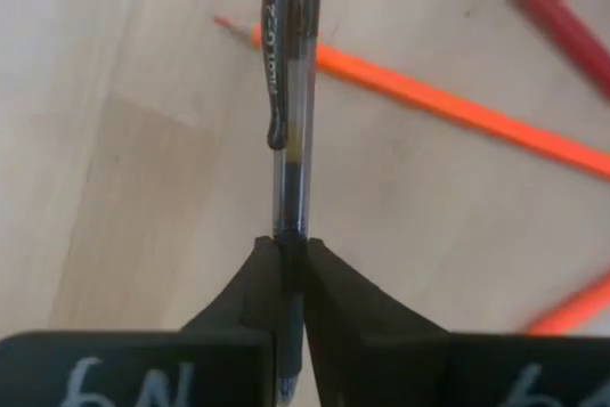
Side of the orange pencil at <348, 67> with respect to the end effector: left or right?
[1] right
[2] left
[1] right

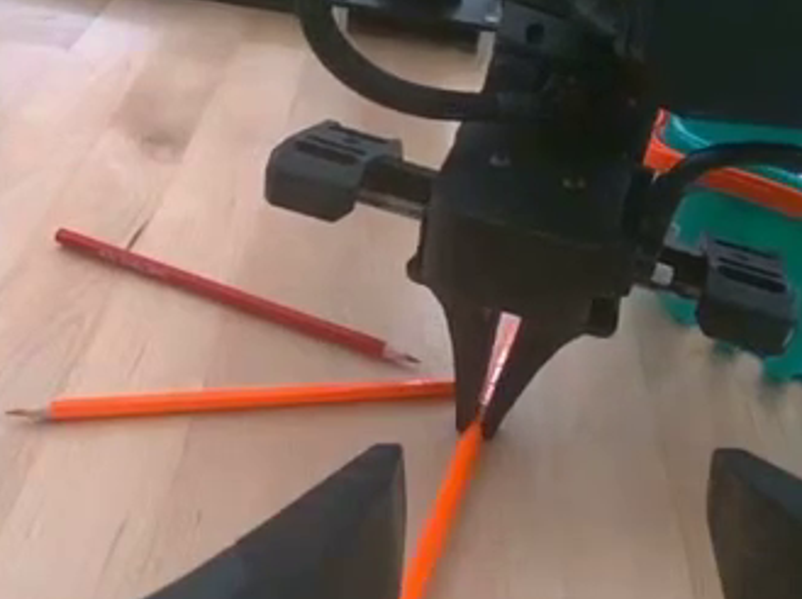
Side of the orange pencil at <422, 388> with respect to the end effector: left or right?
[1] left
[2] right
[1] left

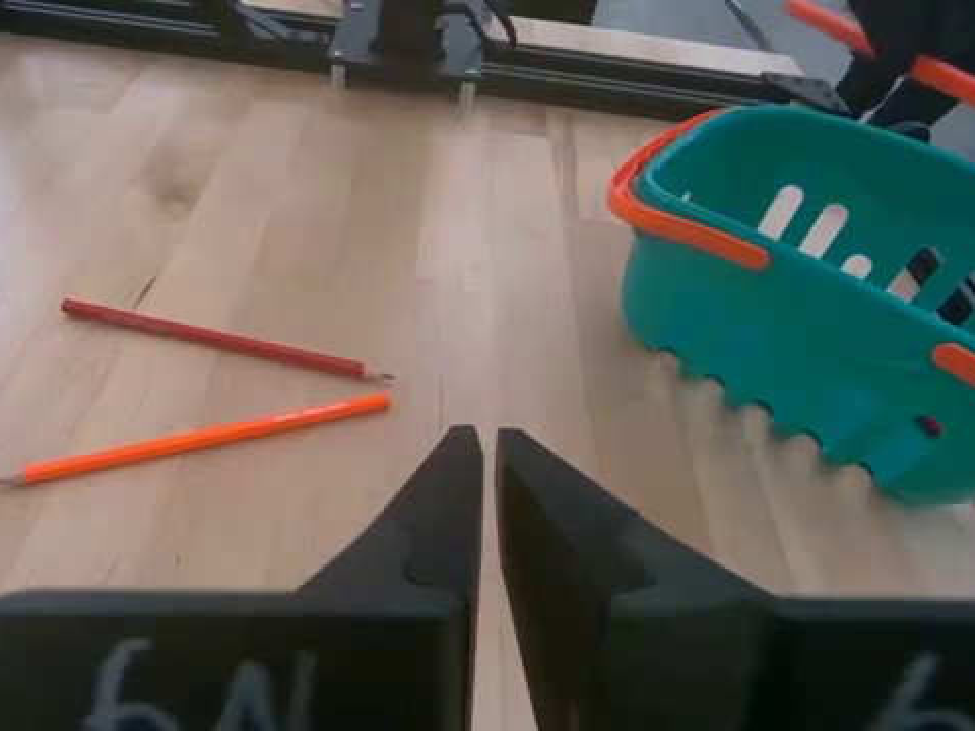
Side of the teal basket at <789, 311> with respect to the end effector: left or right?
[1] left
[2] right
[2] right

